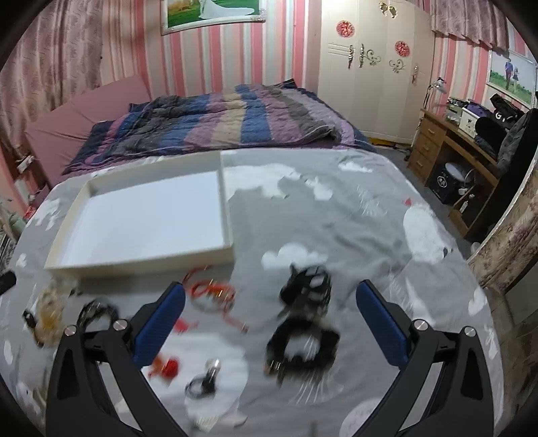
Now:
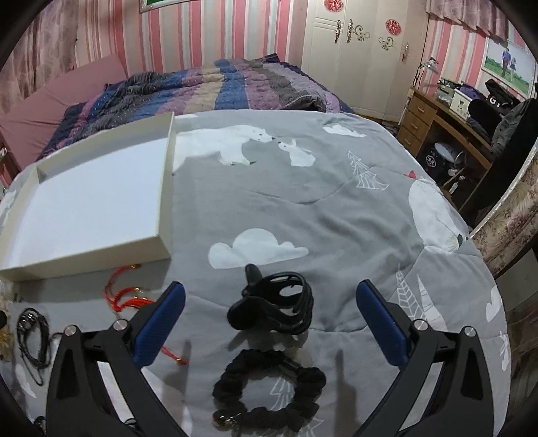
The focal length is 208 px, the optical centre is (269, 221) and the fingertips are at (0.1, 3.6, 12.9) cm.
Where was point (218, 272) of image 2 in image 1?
[268, 271]
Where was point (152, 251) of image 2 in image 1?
[221, 256]
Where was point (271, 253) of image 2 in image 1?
[303, 259]
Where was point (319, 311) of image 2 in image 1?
[335, 295]
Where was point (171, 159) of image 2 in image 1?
[225, 191]
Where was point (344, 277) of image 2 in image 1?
[351, 275]
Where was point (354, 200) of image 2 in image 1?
[360, 223]
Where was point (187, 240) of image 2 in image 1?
[245, 250]
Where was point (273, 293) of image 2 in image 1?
[306, 282]
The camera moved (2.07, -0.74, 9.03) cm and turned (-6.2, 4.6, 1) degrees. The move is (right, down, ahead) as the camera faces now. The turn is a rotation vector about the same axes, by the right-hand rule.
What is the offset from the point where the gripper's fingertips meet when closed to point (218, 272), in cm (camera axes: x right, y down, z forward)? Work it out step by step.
In image 1: (268, 271)
Lens distortion: too large to triangulate
Depth by eye ≈ 15.7 cm
Right of the camera ≈ -4.0 cm
Down from the camera ≈ 4.0 cm
Offset = (right, down, depth) − fingertips = (-4.0, 4.0, 15.7) − (0.1, 3.6, 12.9) = (-4.1, 0.4, 2.8) cm
Would closing now pinch that exact spot? no
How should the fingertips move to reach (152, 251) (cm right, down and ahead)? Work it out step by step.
In image 1: (221, 256)
Lens distortion: too large to triangulate
Depth by eye ≈ 14.3 cm
Right of the camera ≈ -9.1 cm
Down from the camera ≈ 2.4 cm
Offset = (right, down, depth) − fingertips = (-9.1, 2.4, 14.3) − (0.1, 3.6, 12.9) = (-9.2, -1.2, 1.4) cm
Would closing now pinch that exact spot? no
